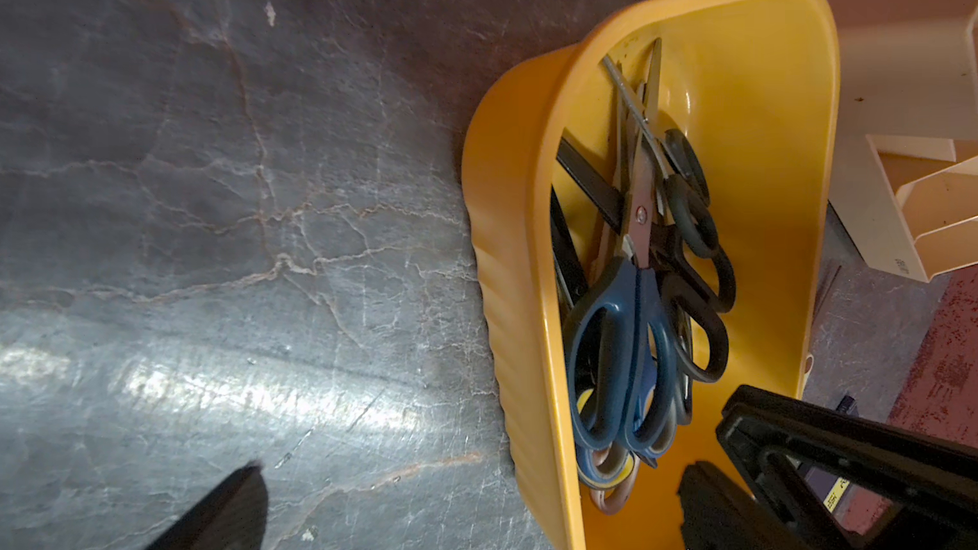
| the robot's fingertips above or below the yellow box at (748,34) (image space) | below |
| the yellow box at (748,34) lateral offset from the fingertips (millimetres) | right 114 |
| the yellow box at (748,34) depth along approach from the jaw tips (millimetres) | 132 |
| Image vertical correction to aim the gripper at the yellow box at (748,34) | up |
